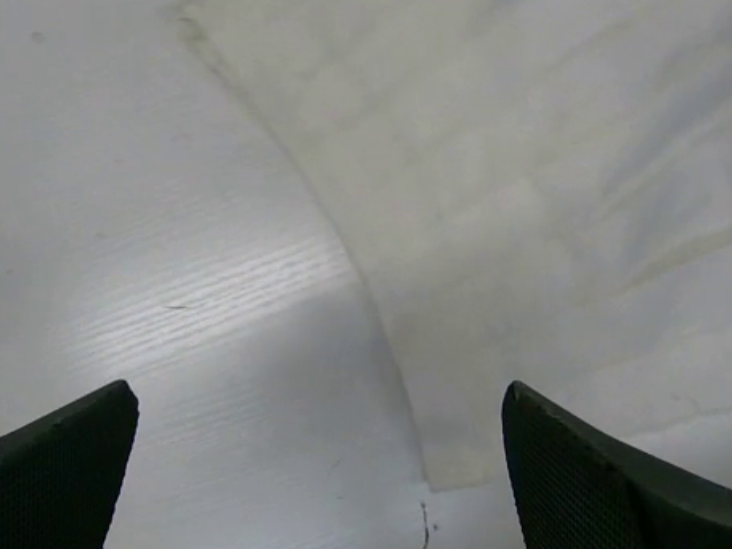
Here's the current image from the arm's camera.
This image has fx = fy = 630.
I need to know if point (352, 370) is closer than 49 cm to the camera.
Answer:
yes
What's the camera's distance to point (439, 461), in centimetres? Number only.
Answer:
36
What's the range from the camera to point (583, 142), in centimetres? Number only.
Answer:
38
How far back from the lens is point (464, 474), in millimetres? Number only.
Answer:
364
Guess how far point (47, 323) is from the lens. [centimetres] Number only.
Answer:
35
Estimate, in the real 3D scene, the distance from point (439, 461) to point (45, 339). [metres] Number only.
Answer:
0.24
